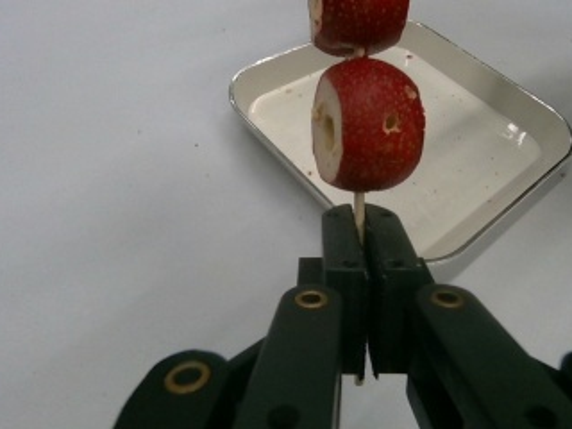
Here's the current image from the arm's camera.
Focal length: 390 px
| the spot at (74, 401) depth (from camera) (centimetres) | 13.8 |
| farther one between the spot at (54, 93) and the spot at (394, 133) | spot at (54, 93) |
| foreground pick, the spot at (193, 65) vs the spot at (535, 147) | spot at (535, 147) |
| distance from camera to the spot at (381, 361) (centimetres) | 7.3 |
| sensor-to-spot at (395, 229) distance (centimetres) | 8.5 |
| range the spot at (394, 133) to the spot at (535, 147) (centimetres) | 19.0 |
